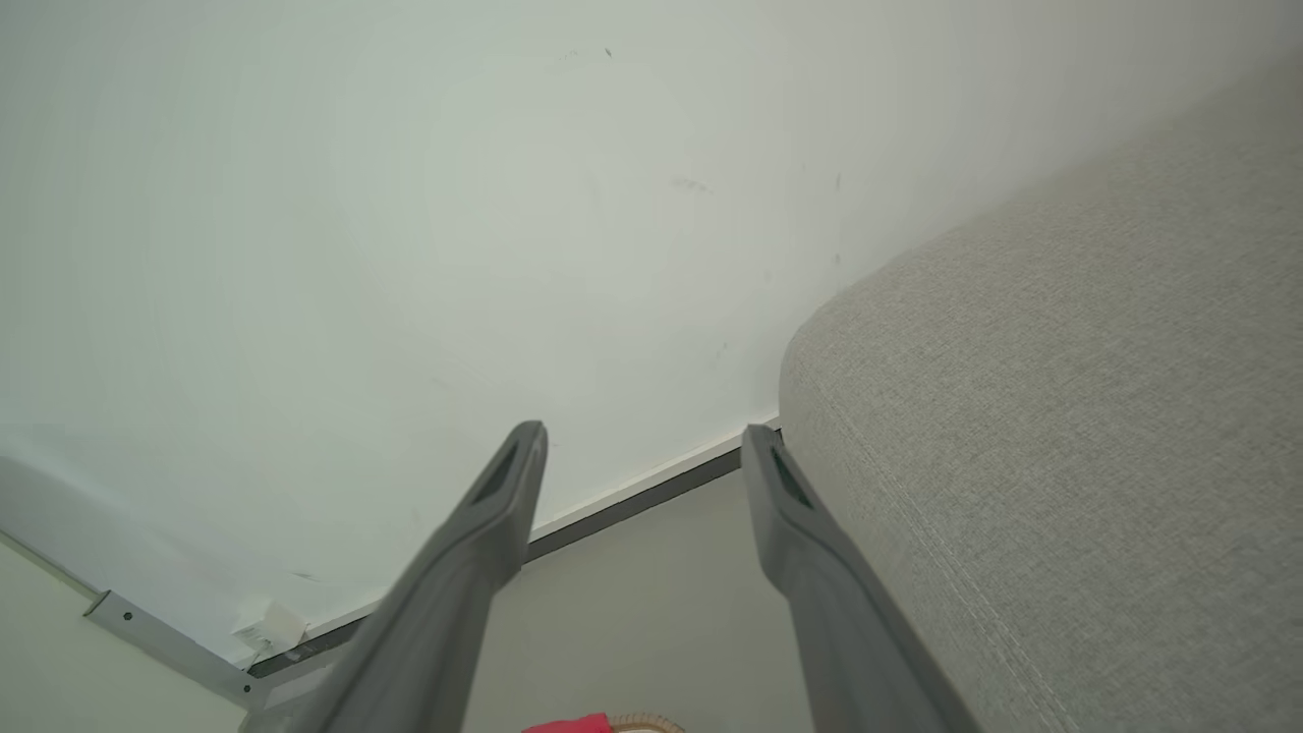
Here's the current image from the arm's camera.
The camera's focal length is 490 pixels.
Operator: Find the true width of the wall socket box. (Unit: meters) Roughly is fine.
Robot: approximately 0.12 m
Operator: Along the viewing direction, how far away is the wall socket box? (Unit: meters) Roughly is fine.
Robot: approximately 0.91 m
